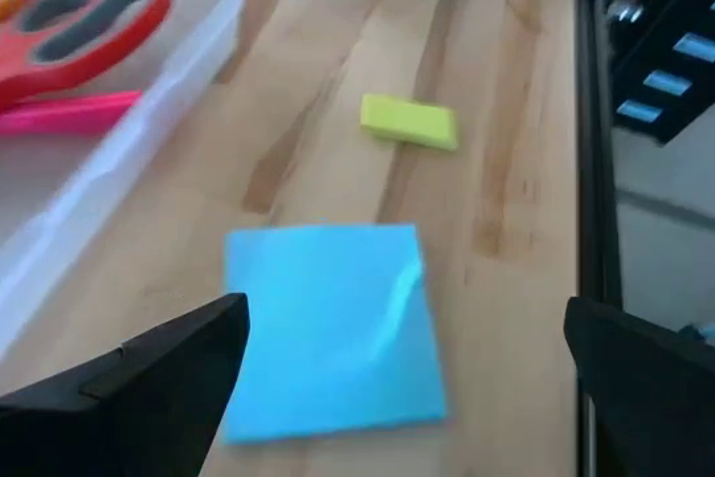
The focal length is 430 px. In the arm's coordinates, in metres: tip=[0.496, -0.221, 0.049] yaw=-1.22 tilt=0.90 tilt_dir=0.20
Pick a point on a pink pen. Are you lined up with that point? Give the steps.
Pink pen: pixel (52, 113)
Spot straight below the gripper: (379, 370)
Error right in the image ≈ -0.133 m
Error up in the image ≈ 0.090 m
Image right, in the arm's axes = (cos(yaw), sin(yaw)) = (cos(-1.22), sin(-1.22)) = (0.344, -0.939)
Image up, in the arm's axes = (-sin(yaw), cos(yaw)) = (0.939, 0.344)
Move = error right × image right + error up × image up = -0.133 × (0.344, -0.939) + 0.090 × (0.939, 0.344) = (0.039, 0.156) m
Target = tip + move = (0.496, -0.221) + (0.039, 0.156) = (0.535, -0.065) m
Length of the move = √(0.039² + 0.156²) = 0.161 m
Lined up (within 0.02 m)? 0.161 ≥ 0.02, so no
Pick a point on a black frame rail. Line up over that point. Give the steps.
Black frame rail: pixel (588, 199)
Spot straight below the gripper: (379, 370)
Error right in the image ≈ 0.109 m
Error up in the image ≈ 0.092 m
Image right, in the arm's axes = (cos(yaw), sin(yaw)) = (cos(-1.22), sin(-1.22)) = (0.344, -0.939)
Image up, in the arm's axes = (-sin(yaw), cos(yaw)) = (0.939, 0.344)
Move = error right × image right + error up × image up = 0.109 × (0.344, -0.939) + 0.092 × (0.939, 0.344) = (0.124, -0.071) m
Target = tip + move = (0.496, -0.221) + (0.124, -0.071) = (0.620, -0.292) m
Length of the move = √(0.124² + (-0.071)²) = 0.143 m
Lined up before the move (within 0.02 m)? 0.143 ≥ 0.02, so no
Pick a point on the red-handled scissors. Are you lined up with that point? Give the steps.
Red-handled scissors: pixel (70, 39)
Spot straight below the gripper: (379, 370)
Error right in the image ≈ -0.132 m
Error up in the image ≈ 0.120 m
Image right, in the arm's axes = (cos(yaw), sin(yaw)) = (cos(-1.22), sin(-1.22)) = (0.344, -0.939)
Image up, in the arm's axes = (-sin(yaw), cos(yaw)) = (0.939, 0.344)
Move = error right × image right + error up × image up = -0.132 × (0.344, -0.939) + 0.120 × (0.939, 0.344) = (0.067, 0.165) m
Target = tip + move = (0.496, -0.221) + (0.067, 0.165) = (0.563, -0.056) m
Length of the move = √(0.067² + 0.165²) = 0.178 m
Lined up (within 0.02 m)? 0.178 ≥ 0.02, so no
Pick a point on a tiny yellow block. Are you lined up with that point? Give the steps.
Tiny yellow block: pixel (409, 119)
Spot straight below the gripper: (379, 370)
Error right in the image ≈ 0.016 m
Error up in the image ≈ 0.124 m
Image right, in the arm's axes = (cos(yaw), sin(yaw)) = (cos(-1.22), sin(-1.22)) = (0.344, -0.939)
Image up, in the arm's axes = (-sin(yaw), cos(yaw)) = (0.939, 0.344)
Move = error right × image right + error up × image up = 0.016 × (0.344, -0.939) + 0.124 × (0.939, 0.344) = (0.122, 0.028) m
Target = tip + move = (0.496, -0.221) + (0.122, 0.028) = (0.618, -0.193) m
Length of the move = √(0.122² + 0.028²) = 0.125 m
Lined up (within 0.02 m)? 0.125 ≥ 0.02, so no
